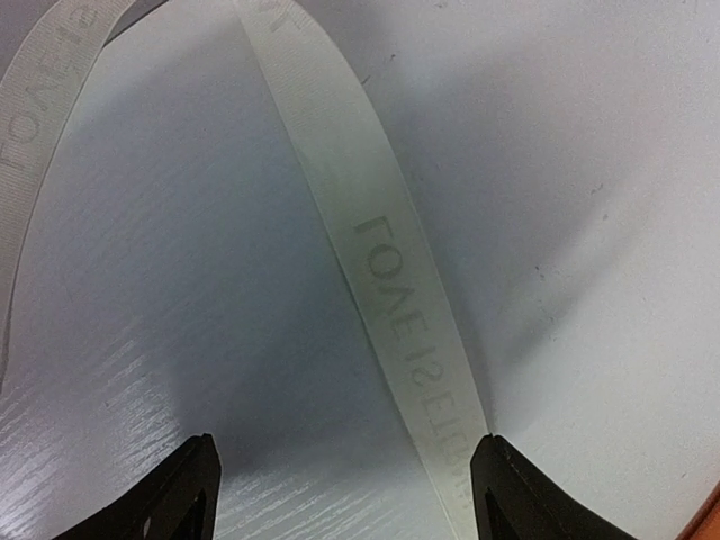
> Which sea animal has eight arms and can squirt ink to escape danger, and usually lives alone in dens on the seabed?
An octopus
> From the camera's point of view, is the spot @ <585, 169> more than 49 mm away? (Y/N)
Y
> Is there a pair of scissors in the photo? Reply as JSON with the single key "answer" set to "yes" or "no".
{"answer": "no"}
> What's the depth to the spot at <587, 295> in mm?
119 mm
> 200 mm: is the ribbon @ <383, 270> farther than that from the camera? (Y/N)
N
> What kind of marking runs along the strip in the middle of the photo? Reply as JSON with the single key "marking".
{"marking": "mirrored lettering"}
> How far off is the spot at <117, 288> from the spot at <587, 295> in mm?
152 mm
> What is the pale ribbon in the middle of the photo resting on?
A smooth whitish surface
